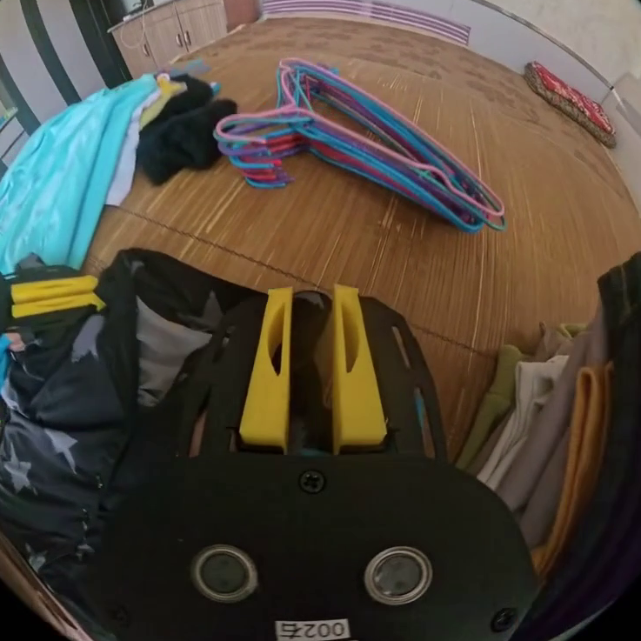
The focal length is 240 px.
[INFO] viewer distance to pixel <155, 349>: 230 mm
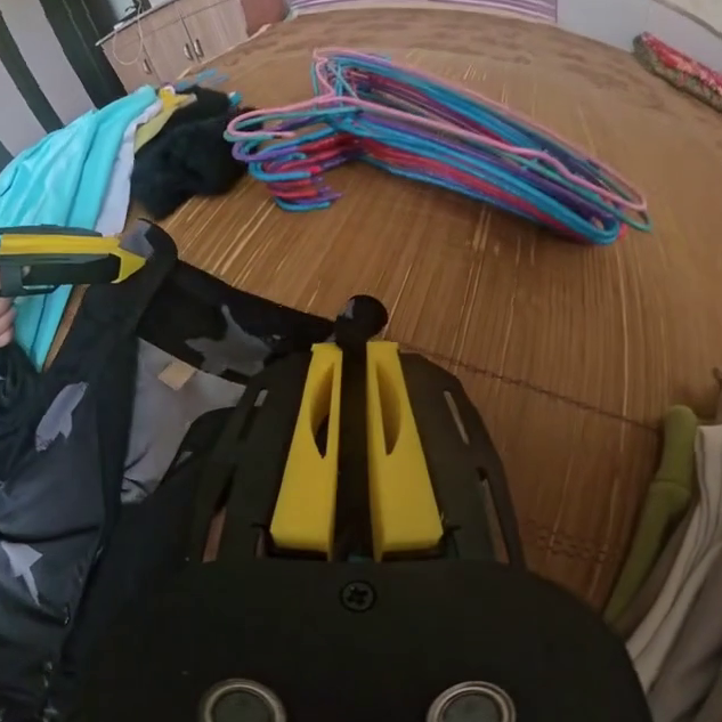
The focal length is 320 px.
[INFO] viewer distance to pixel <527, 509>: 178 mm
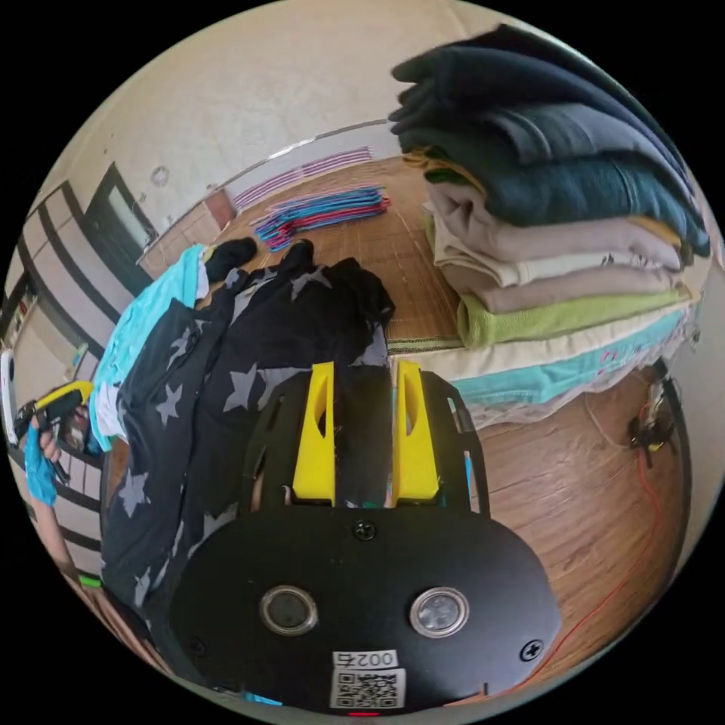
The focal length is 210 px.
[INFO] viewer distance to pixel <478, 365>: 209 mm
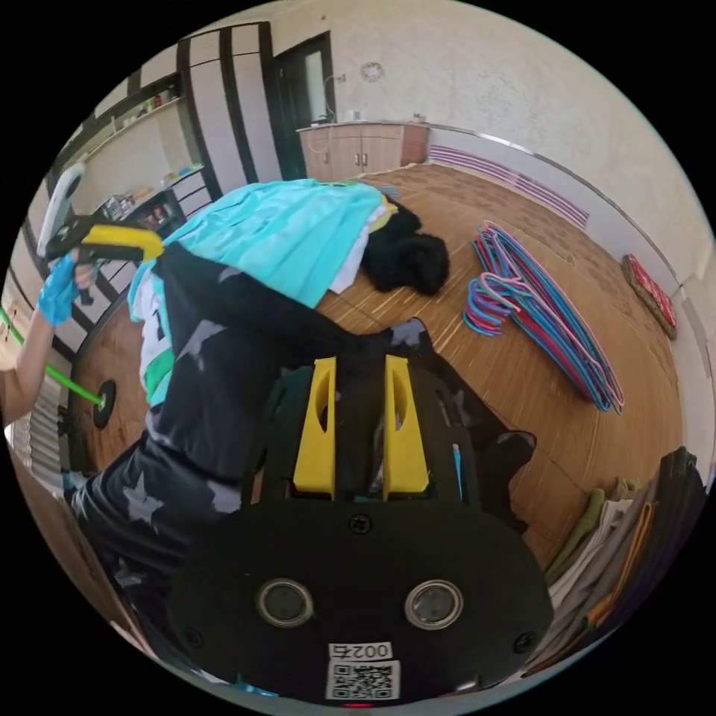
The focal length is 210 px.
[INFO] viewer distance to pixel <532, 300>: 267 mm
